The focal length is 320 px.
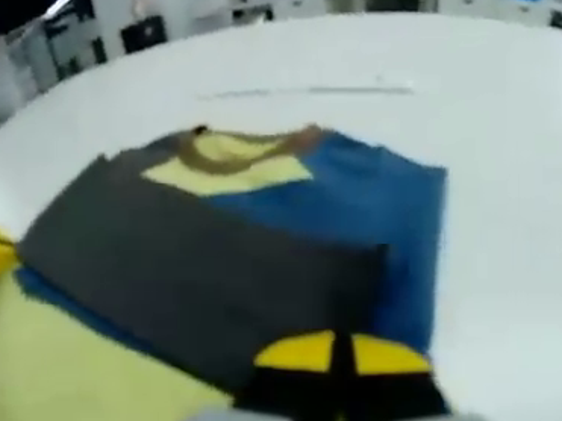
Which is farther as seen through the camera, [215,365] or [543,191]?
[543,191]

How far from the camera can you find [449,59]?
0.364 m

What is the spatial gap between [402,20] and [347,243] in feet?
2.309

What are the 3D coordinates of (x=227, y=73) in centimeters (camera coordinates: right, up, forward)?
(-9.2, 21.9, 47.9)

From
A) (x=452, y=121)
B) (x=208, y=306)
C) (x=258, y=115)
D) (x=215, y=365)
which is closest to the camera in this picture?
(x=215, y=365)

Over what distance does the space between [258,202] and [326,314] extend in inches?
3.68

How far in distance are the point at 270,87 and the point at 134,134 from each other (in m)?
0.185

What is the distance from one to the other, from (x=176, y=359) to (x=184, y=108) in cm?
34.1

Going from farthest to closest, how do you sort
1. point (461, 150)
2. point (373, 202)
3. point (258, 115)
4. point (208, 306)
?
point (258, 115) → point (461, 150) → point (373, 202) → point (208, 306)

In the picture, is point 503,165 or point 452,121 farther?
point 452,121

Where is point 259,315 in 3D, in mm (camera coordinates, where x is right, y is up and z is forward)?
(-11, -48, 141)

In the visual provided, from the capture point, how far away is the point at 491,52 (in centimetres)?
37.2

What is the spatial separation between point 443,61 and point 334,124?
23.3cm

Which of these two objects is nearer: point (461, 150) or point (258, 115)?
point (461, 150)

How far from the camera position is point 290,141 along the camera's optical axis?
0.829 feet

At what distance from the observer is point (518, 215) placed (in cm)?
14.8

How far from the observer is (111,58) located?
8.226ft

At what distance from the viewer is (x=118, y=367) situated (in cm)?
13.6

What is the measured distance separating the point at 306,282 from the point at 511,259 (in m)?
0.105

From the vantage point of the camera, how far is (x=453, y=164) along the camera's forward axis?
0.196m

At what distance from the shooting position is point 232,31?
0.880 meters

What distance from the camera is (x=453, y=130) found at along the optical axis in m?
0.227

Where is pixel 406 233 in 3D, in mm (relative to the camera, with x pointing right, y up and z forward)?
(65, -13, 156)
